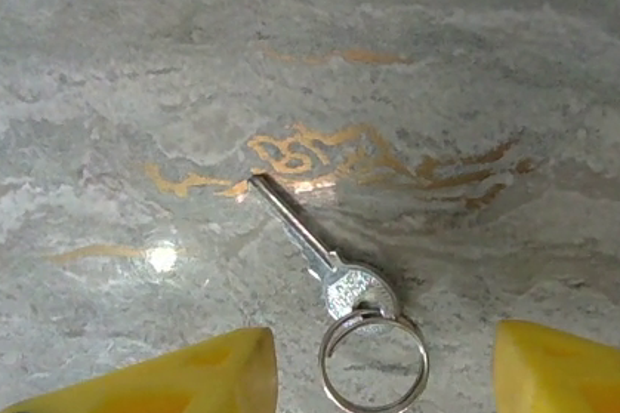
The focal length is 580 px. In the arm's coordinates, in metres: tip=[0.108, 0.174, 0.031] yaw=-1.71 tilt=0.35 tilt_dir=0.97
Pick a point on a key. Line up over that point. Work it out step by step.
Key: pixel (335, 274)
Going straight down, the gripper lands at: (416, 290)
Error right in the picture ≈ -0.016 m
Error up in the picture ≈ 0.002 m
Picture right, in the arm's axes = (cos(yaw), sin(yaw)) = (cos(-1.71), sin(-1.71)) = (-0.139, -0.990)
Picture up, in the arm's axes = (-sin(yaw), cos(yaw)) = (0.990, -0.139)
Move = error right × picture right + error up × picture up = -0.016 × (-0.139, -0.990) + 0.002 × (0.990, -0.139) = (0.004, 0.016) m
New position = tip + move = (0.108, 0.174) + (0.004, 0.016) = (0.112, 0.190) m
Distance to move = √(0.004² + 0.016²) = 0.016 m
Already lined up (within 0.02 m)? 0.016 < 0.02, so yes
